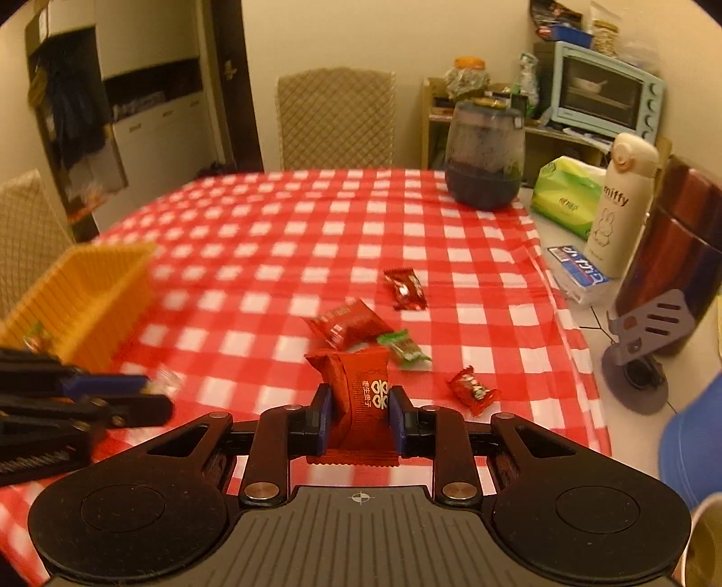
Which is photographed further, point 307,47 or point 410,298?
point 307,47

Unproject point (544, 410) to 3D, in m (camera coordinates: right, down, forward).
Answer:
(0.150, 0.080, 0.235)

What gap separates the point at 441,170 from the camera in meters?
1.062

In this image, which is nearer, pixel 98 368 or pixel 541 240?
pixel 98 368

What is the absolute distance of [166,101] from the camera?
6.936 feet

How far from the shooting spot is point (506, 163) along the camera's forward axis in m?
0.426

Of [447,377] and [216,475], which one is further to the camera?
[447,377]

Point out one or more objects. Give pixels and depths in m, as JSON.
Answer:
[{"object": "dark red candy", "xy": [405, 289], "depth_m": 0.333}, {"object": "green candy", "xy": [404, 350], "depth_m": 0.277}, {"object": "red snack packet", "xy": [361, 398], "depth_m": 0.130}, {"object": "small red candy", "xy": [472, 389], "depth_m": 0.239}, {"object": "grey phone stand", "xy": [645, 334], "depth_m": 0.212}, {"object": "large red packet", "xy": [348, 323], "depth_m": 0.282}]

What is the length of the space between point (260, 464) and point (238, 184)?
2.194ft

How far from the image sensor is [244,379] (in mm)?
277

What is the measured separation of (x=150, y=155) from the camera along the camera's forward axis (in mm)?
2009

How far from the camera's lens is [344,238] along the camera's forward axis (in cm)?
43.4

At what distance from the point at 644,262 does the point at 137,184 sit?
273.1 cm

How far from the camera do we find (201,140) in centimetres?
258.9

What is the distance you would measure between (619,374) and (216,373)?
38.1 cm

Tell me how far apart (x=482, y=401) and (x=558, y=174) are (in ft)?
1.359

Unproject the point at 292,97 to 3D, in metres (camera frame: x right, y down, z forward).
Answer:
(-0.241, -0.764, 1.013)

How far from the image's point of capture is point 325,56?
1.070m
